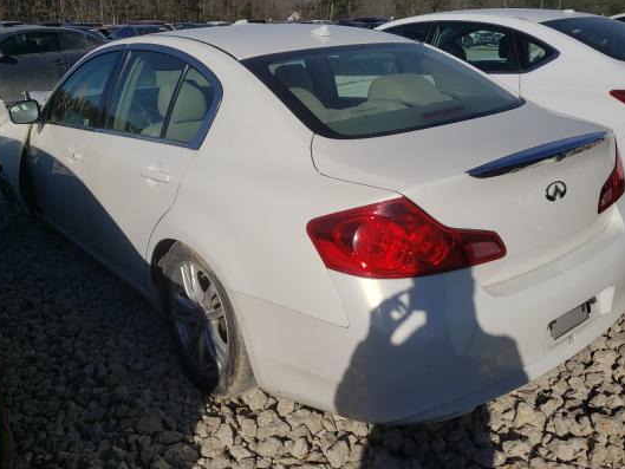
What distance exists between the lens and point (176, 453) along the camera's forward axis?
2.43 meters

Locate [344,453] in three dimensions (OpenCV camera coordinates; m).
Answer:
(0.12, 0.85, 2.37)

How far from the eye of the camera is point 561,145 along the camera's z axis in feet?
7.03

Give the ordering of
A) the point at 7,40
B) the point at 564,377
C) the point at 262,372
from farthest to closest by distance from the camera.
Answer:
the point at 7,40
the point at 564,377
the point at 262,372

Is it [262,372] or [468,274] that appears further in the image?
[262,372]

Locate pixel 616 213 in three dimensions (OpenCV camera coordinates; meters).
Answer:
(1.24, -0.09, 2.47)

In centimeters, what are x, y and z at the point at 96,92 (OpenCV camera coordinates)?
(-125, -82, 346)

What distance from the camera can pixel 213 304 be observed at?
8.36ft

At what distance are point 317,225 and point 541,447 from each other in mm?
1310

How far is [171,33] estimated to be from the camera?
3.19m

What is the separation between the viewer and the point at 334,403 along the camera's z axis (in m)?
2.05

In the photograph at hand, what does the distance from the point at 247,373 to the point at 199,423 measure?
0.39 meters

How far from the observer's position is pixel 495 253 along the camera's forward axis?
1.97m

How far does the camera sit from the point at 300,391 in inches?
84.5

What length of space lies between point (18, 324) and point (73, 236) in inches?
25.4

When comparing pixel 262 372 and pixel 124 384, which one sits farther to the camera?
pixel 124 384

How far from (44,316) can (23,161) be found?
1.34m

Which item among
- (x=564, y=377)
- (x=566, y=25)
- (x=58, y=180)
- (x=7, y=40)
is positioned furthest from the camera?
(x=7, y=40)

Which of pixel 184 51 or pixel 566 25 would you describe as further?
pixel 566 25

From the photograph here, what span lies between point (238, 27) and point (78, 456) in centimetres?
221

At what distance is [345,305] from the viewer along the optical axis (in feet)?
6.13

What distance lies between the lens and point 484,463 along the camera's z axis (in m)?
2.31

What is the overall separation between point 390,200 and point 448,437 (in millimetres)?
1138
